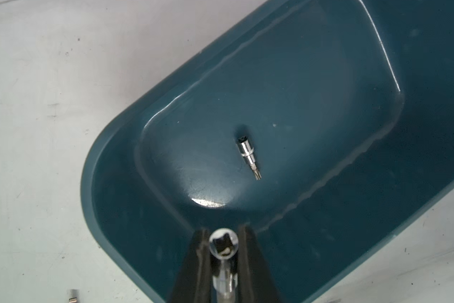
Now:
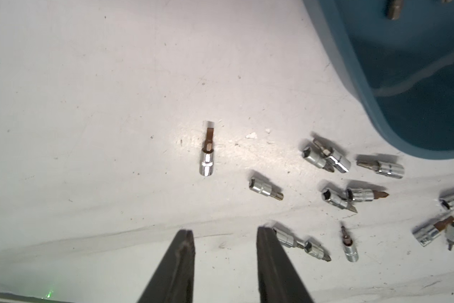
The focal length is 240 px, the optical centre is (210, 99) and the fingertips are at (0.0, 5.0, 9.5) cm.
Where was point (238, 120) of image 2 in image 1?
[103, 284]
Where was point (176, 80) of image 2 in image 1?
[34, 258]
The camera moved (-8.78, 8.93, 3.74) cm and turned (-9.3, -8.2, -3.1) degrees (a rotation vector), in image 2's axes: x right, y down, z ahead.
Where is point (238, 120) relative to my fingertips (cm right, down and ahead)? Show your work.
In image 1: (103, 284)
Lens distortion: small, but non-square pixels can throw off triangulation
Depth by eye ≈ 19.5 cm
Right of the camera = (x - centre x) × depth / focal length = (238 - 210) × 19.5 / 240 = 2.3 cm
Down from the camera = (y - centre y) × depth / focal length = (120 - 99) × 19.5 / 240 = 1.7 cm
Offset = (right, down, depth) - fingertips = (2.3, 1.7, 19.5) - (0.0, 5.0, 9.5) = (2.3, -3.3, 10.0) cm
Between the fingers? no
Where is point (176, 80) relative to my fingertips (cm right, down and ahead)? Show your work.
In image 1: (34, 258)
Lens distortion: small, but non-square pixels can throw off triangulation
Depth by eye ≈ 18.3 cm
Right of the camera = (x - centre x) × depth / focal length = (176 - 210) × 18.3 / 240 = -2.6 cm
Down from the camera = (y - centre y) × depth / focal length = (80 - 99) × 18.3 / 240 = -1.4 cm
Offset = (right, down, depth) - fingertips = (-2.6, -1.4, 18.3) - (0.0, 5.0, 9.5) = (-2.6, -6.4, 8.8) cm
Between the fingers? no
